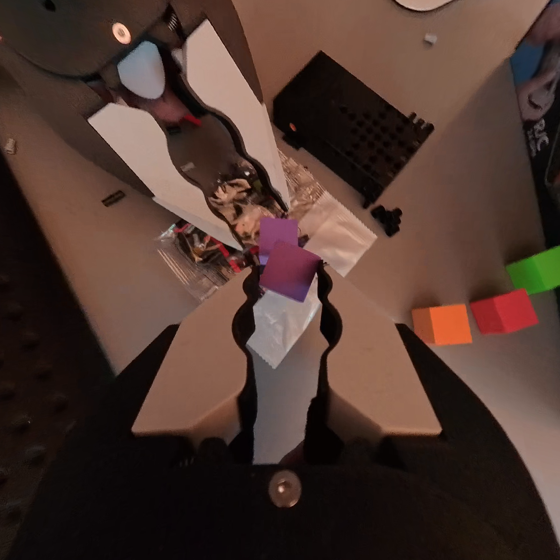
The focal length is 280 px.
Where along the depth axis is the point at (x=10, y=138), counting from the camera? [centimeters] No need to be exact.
23

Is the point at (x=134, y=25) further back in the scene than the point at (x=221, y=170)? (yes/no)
no

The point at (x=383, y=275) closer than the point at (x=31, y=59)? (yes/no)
no

